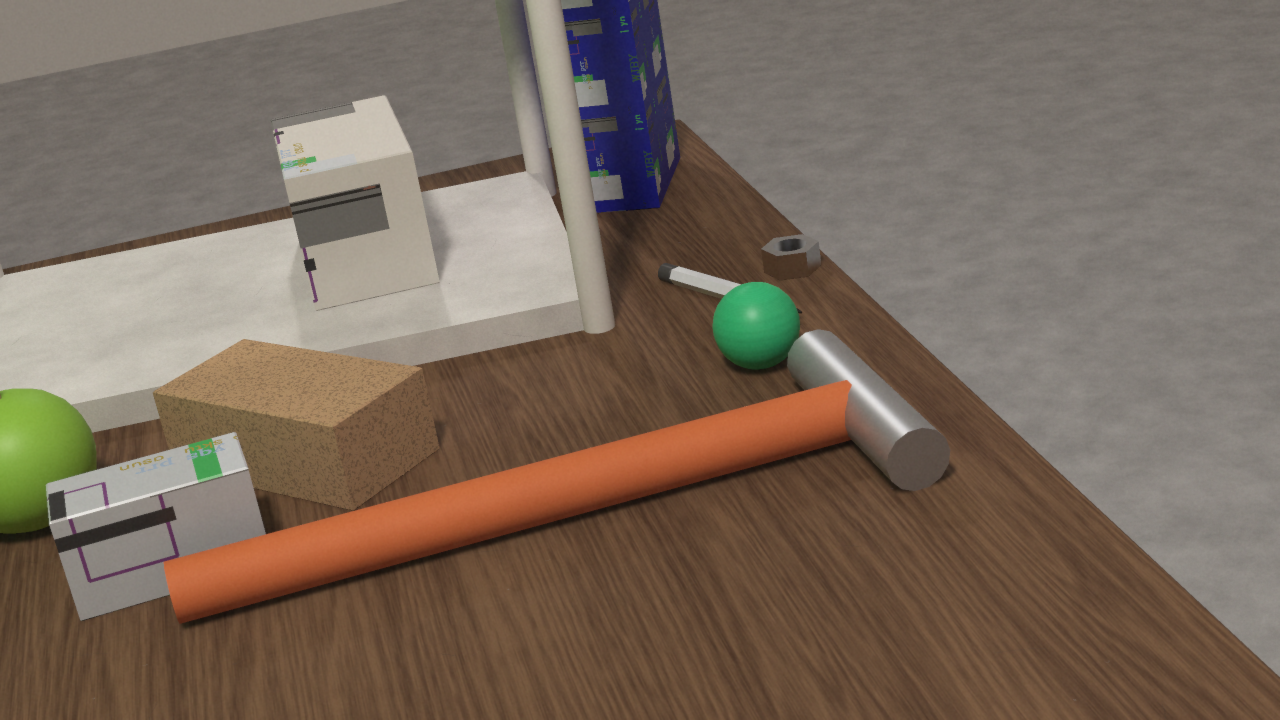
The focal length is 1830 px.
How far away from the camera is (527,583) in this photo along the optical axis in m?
0.696

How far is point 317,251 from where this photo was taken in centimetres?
92.9

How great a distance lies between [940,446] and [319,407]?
25.9 centimetres

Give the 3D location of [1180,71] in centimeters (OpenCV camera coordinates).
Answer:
(110.9, -59.2, 375.7)

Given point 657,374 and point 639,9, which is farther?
point 639,9

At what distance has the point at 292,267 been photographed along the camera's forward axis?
100.7 centimetres

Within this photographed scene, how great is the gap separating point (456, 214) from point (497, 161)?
0.142 m

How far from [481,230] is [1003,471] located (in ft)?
1.290

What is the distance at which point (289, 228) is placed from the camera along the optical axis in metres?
1.068

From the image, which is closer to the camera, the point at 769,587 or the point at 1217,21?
the point at 769,587

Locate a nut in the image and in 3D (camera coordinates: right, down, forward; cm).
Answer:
(791, 257), at (7.6, -5.2, 92.4)

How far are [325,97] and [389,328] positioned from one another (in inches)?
149.10

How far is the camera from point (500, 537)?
73.1cm

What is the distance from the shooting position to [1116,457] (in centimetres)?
236.0

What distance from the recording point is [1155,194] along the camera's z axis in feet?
10.380

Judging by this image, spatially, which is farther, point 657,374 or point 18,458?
point 657,374

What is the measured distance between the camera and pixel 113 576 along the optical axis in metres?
0.717

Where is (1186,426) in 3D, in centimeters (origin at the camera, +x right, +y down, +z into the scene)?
(71.8, 8.7, 240.6)
